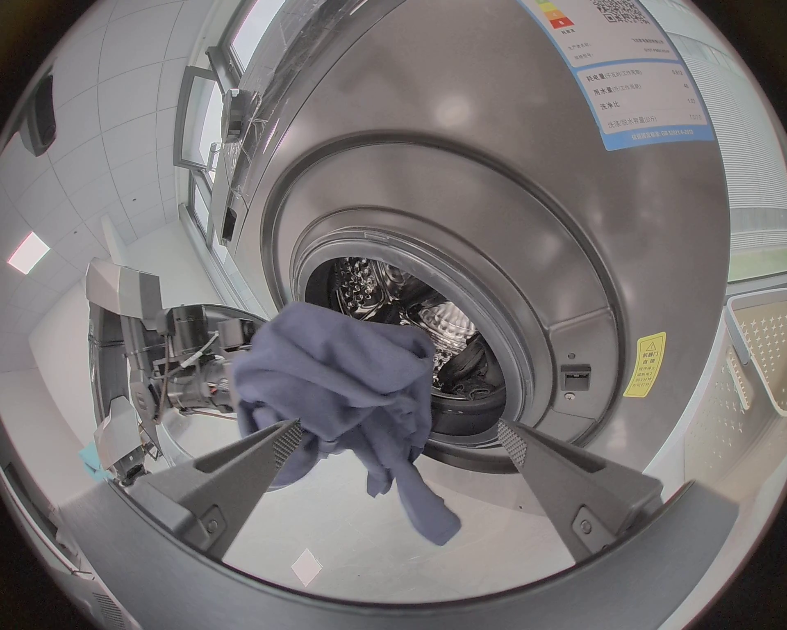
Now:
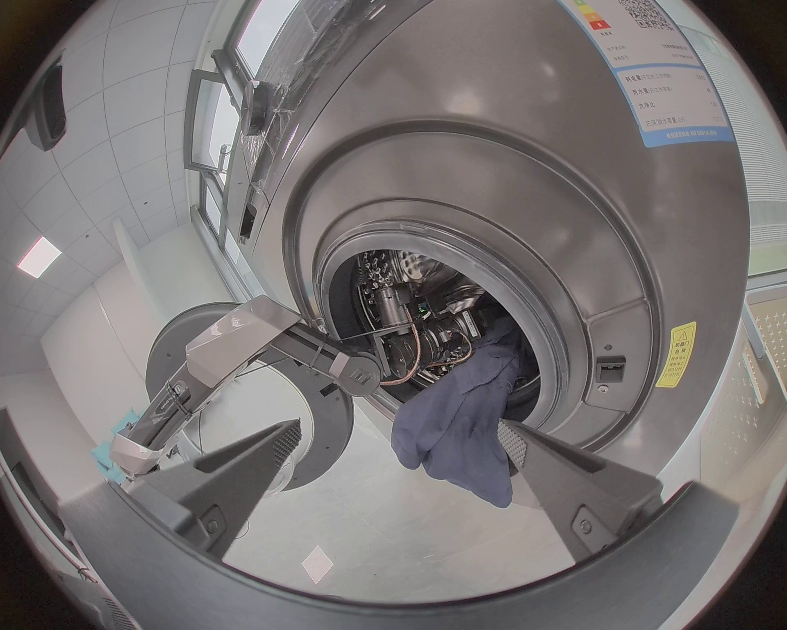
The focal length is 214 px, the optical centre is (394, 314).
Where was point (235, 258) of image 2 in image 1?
[222, 258]
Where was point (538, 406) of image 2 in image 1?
[505, 412]
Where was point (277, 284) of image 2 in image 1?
[257, 286]
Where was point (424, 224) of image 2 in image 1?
[389, 233]
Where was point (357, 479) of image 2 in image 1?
[339, 480]
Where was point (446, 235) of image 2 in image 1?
[407, 245]
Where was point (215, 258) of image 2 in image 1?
[202, 257]
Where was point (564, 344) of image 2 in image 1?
[528, 352]
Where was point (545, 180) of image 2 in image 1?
[504, 192]
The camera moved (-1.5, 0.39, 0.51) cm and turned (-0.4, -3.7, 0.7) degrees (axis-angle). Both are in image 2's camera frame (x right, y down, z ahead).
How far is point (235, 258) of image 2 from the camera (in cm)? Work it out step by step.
In image 1: (222, 258)
Lens distortion: too large to triangulate
Depth by eye ≈ 258.2 cm
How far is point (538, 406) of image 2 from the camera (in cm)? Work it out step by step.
In image 1: (505, 412)
Lens distortion: too large to triangulate
Depth by eye ≈ 16.8 cm
